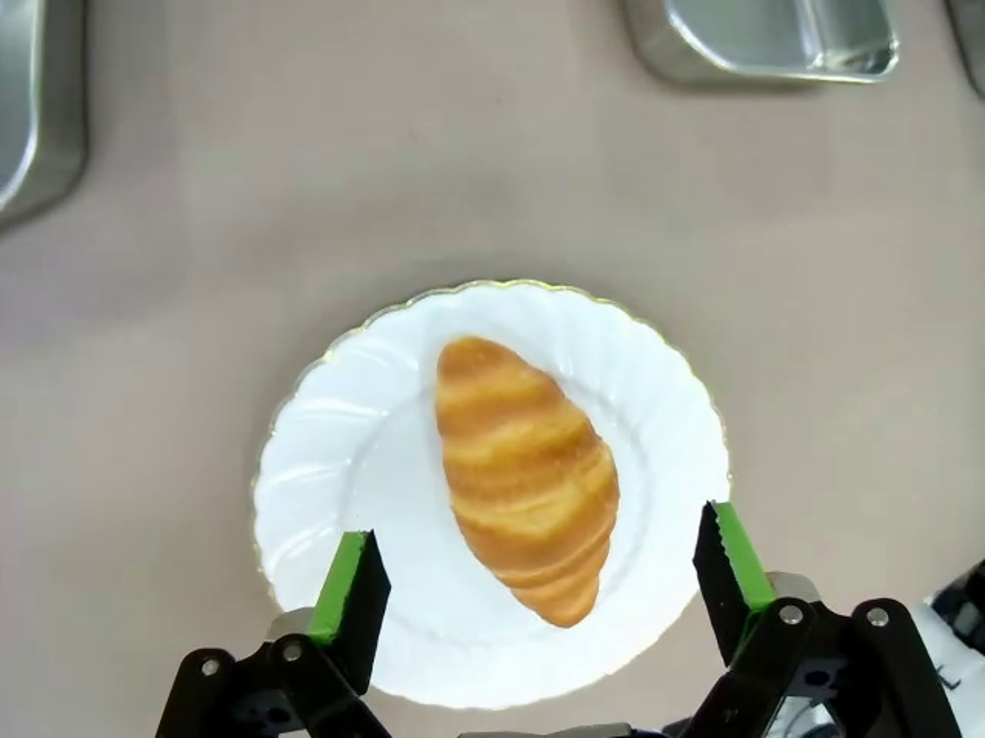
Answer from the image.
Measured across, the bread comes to 66 mm.
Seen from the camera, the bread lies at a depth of 205 mm.
